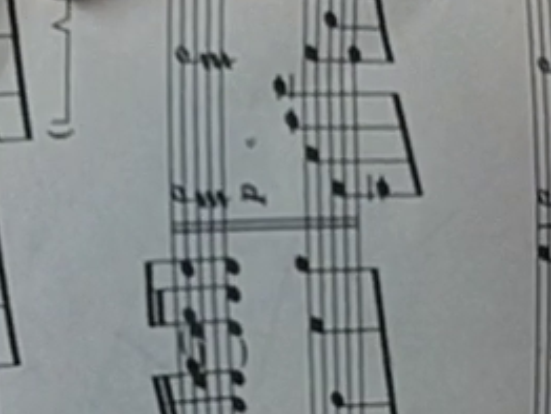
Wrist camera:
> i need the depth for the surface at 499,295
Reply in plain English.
The camera is separated from the surface at 499,295 by 0.089 m.
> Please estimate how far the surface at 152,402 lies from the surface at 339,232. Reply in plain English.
Going straight from the surface at 152,402 to the surface at 339,232 covers 0.032 m.
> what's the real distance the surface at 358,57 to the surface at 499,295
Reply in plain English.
The real-world distance between the surface at 358,57 and the surface at 499,295 is approximately 0.035 m.
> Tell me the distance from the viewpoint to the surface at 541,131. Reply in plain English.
In camera coordinates, the surface at 541,131 has a depth of 0.090 m.
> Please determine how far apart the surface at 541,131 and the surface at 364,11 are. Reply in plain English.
A string stretched from the surface at 541,131 to the surface at 364,11 would measure 0.028 m.
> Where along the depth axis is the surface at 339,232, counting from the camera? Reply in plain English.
Seen from the camera, the surface at 339,232 lies at a depth of 0.090 m.
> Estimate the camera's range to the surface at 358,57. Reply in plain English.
The estimated depth of the surface at 358,57 from the camera is 0.090 m.
